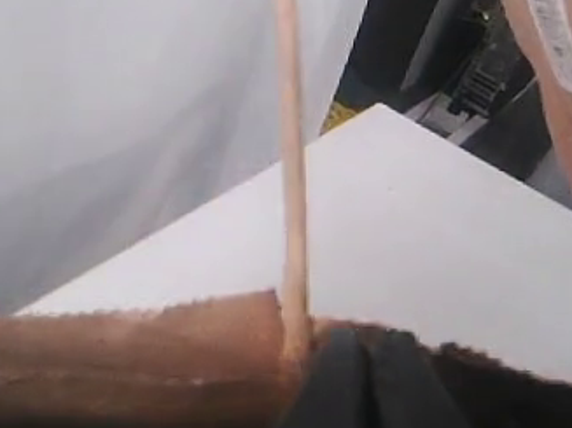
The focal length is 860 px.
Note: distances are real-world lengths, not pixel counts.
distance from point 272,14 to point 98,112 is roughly 18.1 centimetres
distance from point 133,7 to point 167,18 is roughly 3.5 centimetres
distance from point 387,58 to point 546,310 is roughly 182.2 centimetres
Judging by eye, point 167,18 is 54.1 centimetres from the camera.
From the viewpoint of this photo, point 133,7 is 51.0 centimetres away.
